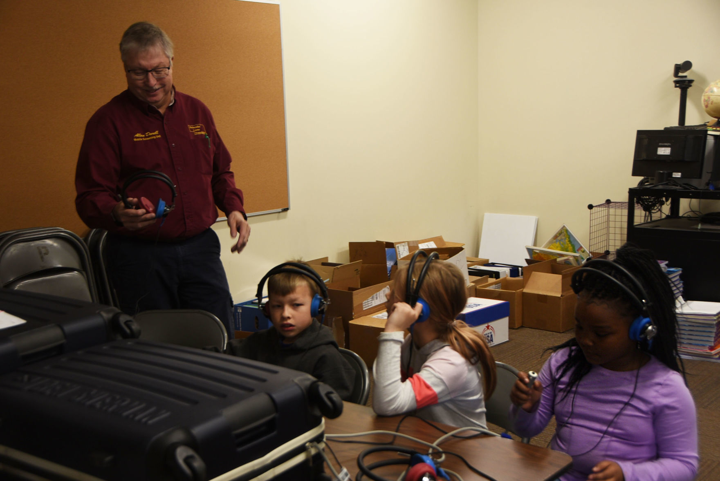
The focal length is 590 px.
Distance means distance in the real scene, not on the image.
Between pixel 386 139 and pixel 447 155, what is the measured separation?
2.83 feet

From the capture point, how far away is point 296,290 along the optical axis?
69.4 inches

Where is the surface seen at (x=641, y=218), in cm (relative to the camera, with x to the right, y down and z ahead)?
(221, -17, 466)

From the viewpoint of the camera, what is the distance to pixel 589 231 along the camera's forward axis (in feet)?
16.4

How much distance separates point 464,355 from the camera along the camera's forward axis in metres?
1.43

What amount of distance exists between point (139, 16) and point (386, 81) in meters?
2.03

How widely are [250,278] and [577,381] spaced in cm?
251

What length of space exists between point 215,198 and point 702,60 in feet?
12.4

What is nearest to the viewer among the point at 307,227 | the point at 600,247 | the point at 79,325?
the point at 79,325

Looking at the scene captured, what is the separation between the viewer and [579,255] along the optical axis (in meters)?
4.40

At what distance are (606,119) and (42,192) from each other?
4101 mm

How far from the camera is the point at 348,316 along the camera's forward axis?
11.4 feet

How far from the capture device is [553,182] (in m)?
5.14

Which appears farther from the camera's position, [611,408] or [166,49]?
[166,49]

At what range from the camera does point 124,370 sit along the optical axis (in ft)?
2.64

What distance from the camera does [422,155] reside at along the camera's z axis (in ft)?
16.1

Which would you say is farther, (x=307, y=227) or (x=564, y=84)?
(x=564, y=84)

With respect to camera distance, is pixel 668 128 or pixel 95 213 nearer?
pixel 95 213

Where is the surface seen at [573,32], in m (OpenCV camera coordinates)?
(1.76, -1.71, 4.87)

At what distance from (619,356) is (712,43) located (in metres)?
3.89

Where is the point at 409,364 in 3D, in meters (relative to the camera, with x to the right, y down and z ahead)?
(0.13, 0.32, 1.53)

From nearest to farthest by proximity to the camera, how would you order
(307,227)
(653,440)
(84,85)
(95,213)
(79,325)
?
(79,325), (653,440), (95,213), (84,85), (307,227)

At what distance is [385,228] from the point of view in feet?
15.1
